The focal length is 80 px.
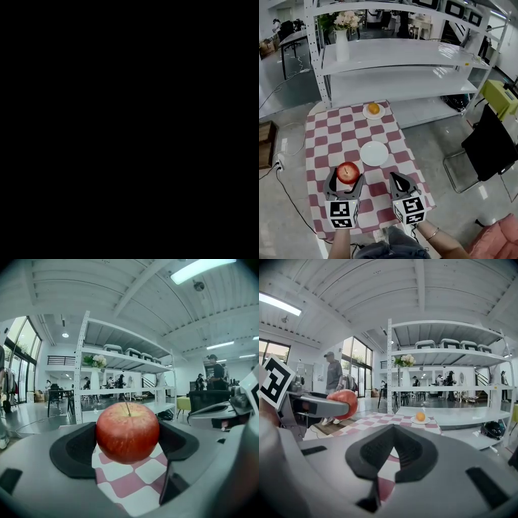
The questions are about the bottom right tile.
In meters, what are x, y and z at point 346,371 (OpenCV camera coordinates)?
(-2.320, -0.924, 3.993)

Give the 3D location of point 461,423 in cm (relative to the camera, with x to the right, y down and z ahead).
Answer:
(80.7, 40.2, 59.8)

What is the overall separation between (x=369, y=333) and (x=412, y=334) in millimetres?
4420

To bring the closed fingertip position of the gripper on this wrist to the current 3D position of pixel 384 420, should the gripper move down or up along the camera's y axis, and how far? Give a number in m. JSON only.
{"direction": "down", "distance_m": 0.204}

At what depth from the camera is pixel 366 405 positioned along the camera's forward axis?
3202 millimetres

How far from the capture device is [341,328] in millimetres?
1610

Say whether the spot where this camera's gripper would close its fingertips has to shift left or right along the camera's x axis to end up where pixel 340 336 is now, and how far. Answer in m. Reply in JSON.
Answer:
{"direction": "left", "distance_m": 1.544}

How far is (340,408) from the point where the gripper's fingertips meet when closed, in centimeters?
10.8

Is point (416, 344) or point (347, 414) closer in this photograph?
point (347, 414)

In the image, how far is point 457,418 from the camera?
698mm

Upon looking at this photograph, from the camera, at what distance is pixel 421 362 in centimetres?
114.5

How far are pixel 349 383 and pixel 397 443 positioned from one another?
13.638ft

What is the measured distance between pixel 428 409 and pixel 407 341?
1.25 m

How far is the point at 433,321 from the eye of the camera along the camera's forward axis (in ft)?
2.20

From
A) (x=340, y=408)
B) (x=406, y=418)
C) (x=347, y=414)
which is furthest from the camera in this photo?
(x=406, y=418)

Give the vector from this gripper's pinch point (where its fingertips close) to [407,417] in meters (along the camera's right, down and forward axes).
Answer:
(0.151, 0.202, 0.520)

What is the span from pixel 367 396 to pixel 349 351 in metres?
3.16

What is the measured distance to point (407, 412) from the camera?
1035 millimetres

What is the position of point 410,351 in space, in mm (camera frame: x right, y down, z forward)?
(237, -420, 772)

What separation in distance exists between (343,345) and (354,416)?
362.8 cm

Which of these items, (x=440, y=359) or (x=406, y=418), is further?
(x=440, y=359)

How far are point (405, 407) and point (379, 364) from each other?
513.3 centimetres

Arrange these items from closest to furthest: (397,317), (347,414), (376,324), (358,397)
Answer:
(347,414) < (397,317) < (376,324) < (358,397)

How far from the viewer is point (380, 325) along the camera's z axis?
61.39 inches

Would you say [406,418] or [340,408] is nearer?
[340,408]

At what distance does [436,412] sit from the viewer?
1.02 meters

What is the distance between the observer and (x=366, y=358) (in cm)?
542.8
